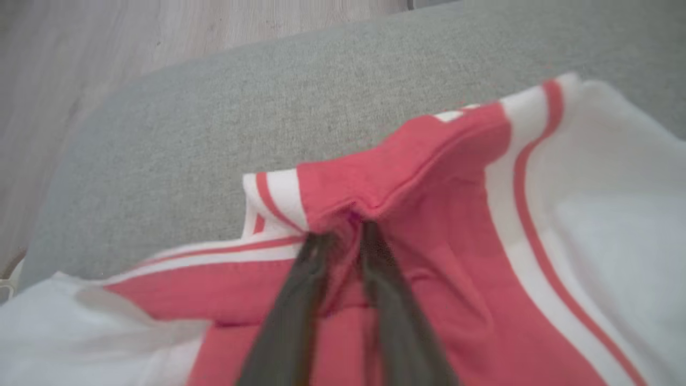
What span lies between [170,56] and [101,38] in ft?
1.054

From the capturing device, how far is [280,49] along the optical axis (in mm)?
154

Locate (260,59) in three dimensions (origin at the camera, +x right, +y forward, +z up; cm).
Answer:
(-4.9, 15.4, 8.7)

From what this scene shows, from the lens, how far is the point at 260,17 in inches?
27.76

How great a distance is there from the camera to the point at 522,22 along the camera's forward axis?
12.8 cm

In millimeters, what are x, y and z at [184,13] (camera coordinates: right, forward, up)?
(-477, 759, 577)

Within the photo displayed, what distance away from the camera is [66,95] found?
2.383ft

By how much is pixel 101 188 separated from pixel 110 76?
86.9 cm

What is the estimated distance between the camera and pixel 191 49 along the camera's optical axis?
0.705 metres

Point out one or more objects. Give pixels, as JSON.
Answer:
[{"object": "garment", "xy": [455, 177]}]

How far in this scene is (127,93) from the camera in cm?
17.3

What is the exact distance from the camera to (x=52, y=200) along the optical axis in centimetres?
14.7

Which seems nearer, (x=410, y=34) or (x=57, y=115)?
(x=410, y=34)

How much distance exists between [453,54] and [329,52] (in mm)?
65

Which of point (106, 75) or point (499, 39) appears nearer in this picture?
point (499, 39)

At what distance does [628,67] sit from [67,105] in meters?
1.125

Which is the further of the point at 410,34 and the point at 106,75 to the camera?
the point at 106,75

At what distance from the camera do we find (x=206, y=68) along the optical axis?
16.2cm
